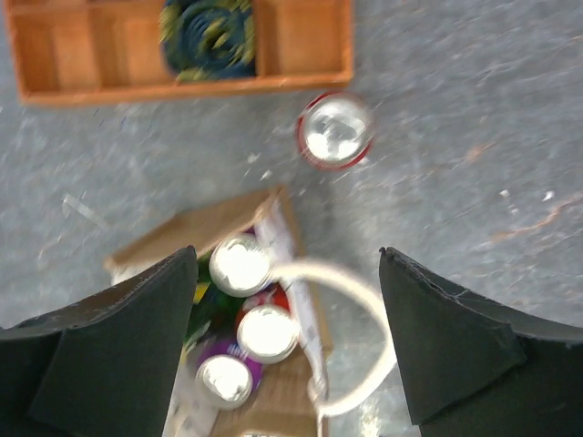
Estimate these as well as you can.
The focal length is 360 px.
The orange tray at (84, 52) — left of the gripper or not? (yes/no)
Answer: yes
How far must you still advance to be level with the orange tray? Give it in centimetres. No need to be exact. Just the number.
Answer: 32
